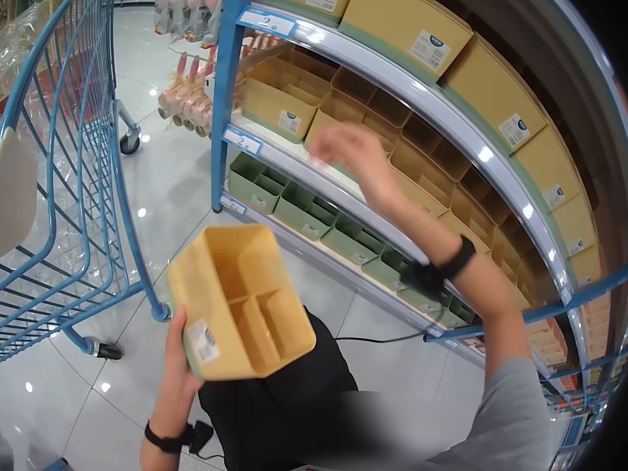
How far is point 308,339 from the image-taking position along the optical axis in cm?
26.3

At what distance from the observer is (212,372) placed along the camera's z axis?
0.700ft

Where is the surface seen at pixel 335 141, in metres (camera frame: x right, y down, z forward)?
(0.027, -0.110, 0.271)

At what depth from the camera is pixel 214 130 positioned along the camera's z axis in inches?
18.15

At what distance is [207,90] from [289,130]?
196mm

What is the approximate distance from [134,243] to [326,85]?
1.818 feet

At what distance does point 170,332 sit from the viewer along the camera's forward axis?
23.1 cm

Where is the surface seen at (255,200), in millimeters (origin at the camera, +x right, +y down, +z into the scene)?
(-167, -102, 680)

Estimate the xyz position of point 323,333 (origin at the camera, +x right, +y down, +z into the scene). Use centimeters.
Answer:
(2.0, 18.0, 42.2)

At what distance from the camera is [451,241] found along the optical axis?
0.816 ft

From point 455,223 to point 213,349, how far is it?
0.474m

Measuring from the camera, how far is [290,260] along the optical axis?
2.710 ft

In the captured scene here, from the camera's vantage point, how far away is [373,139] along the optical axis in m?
0.269

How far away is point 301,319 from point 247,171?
50.6cm

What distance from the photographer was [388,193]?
0.257m

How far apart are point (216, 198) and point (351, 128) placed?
554mm

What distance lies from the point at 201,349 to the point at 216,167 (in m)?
0.492

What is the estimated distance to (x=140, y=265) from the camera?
436 millimetres
